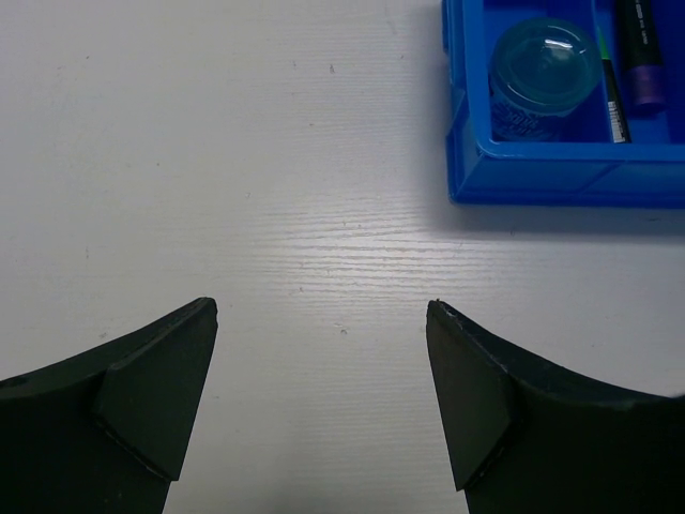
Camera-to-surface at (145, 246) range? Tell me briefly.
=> Approximately 30.9 cm.
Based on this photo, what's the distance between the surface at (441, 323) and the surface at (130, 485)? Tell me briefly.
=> Roughly 9.0 cm in a straight line.
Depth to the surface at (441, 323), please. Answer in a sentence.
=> It's 12.7 cm away.
